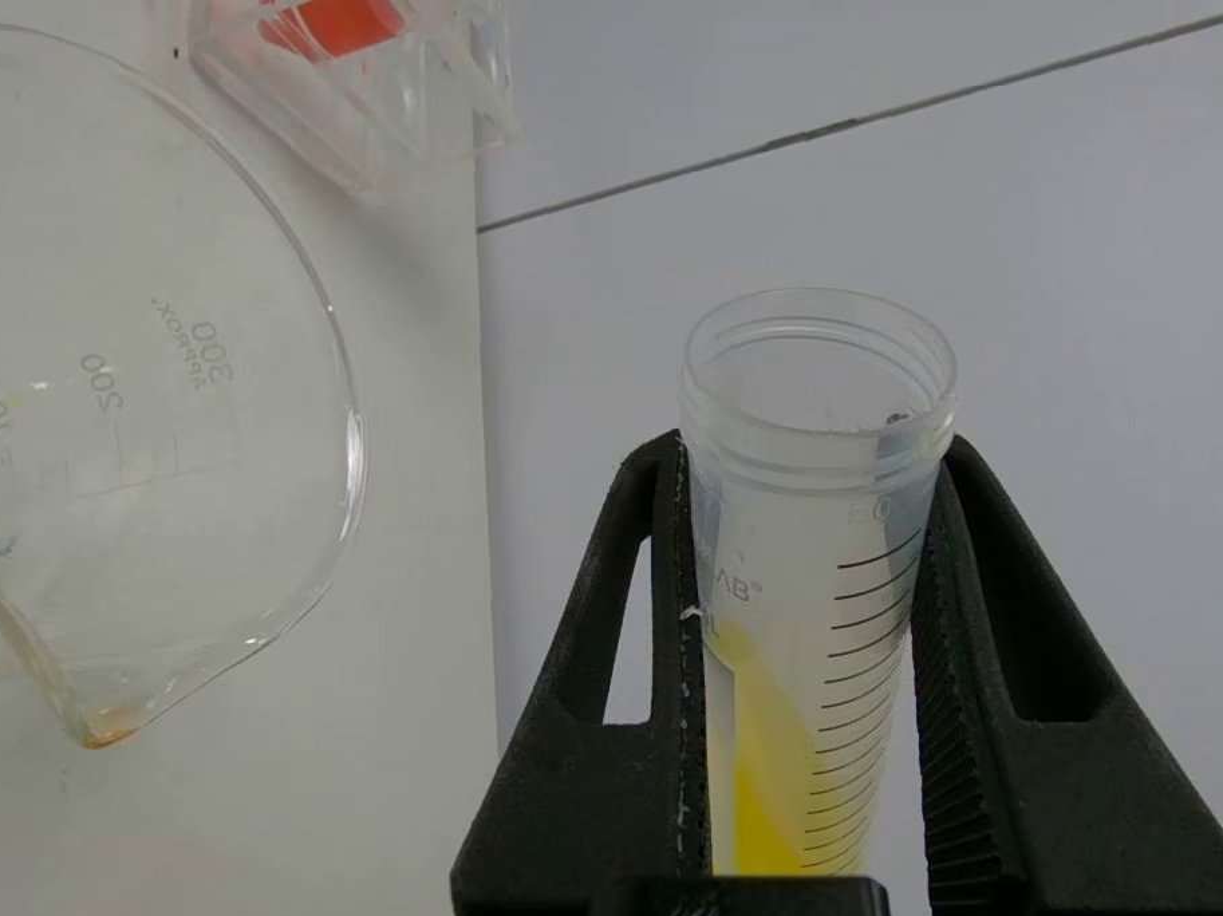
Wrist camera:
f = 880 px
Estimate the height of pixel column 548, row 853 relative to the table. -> roughly 16.5 centimeters
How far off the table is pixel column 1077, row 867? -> roughly 19.9 centimeters
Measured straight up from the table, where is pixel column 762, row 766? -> roughly 16.8 centimeters
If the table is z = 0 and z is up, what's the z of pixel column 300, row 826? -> roughly 0.0 centimeters
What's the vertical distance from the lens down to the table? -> roughly 19.4 centimeters
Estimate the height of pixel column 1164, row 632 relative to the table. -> roughly 27.0 centimeters
